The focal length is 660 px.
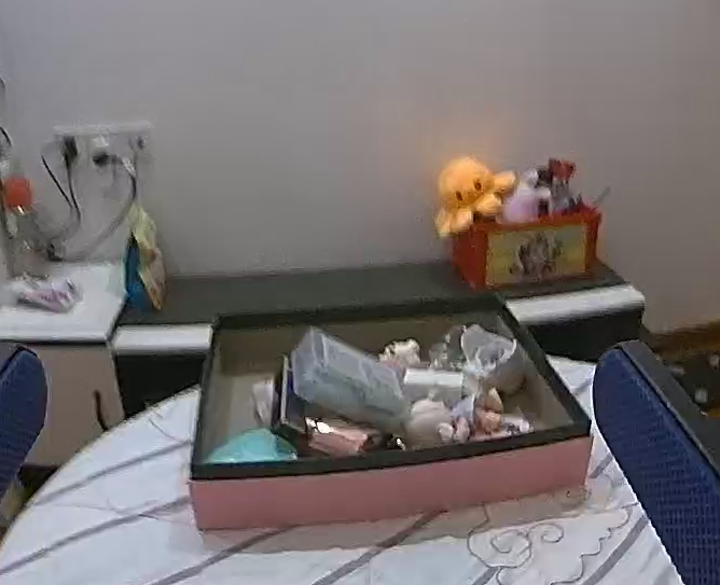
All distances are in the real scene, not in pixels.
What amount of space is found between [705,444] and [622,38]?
66.95 inches

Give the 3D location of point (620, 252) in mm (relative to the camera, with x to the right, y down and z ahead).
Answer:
(726, -87, 1758)

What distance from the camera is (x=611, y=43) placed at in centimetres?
152.1

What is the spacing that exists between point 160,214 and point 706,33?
152.6 centimetres

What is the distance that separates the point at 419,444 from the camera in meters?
0.489

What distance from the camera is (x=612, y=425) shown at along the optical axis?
0.334 feet

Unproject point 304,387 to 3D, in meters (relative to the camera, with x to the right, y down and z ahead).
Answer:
(-0.040, 0.070, 0.483)

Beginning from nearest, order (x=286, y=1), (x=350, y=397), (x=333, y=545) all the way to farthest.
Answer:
(x=333, y=545) → (x=350, y=397) → (x=286, y=1)

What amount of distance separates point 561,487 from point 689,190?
154.2 cm

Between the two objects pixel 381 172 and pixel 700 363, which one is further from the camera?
pixel 700 363

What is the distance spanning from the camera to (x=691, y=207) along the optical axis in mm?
1739

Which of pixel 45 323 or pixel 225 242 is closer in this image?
pixel 45 323

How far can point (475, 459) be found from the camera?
434 mm

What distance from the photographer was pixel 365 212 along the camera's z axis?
160.9 cm

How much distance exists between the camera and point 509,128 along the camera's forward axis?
1.573 meters

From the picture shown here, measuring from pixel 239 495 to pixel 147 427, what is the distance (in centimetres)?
15.1

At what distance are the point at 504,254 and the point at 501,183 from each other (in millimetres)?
160

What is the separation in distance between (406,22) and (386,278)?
604mm

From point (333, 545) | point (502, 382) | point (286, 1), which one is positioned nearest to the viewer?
point (333, 545)

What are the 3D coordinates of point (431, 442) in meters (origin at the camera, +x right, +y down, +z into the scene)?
(0.053, 0.113, 0.486)

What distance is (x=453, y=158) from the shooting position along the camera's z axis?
1.584 metres

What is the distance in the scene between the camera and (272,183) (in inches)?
61.00

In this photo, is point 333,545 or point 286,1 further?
point 286,1
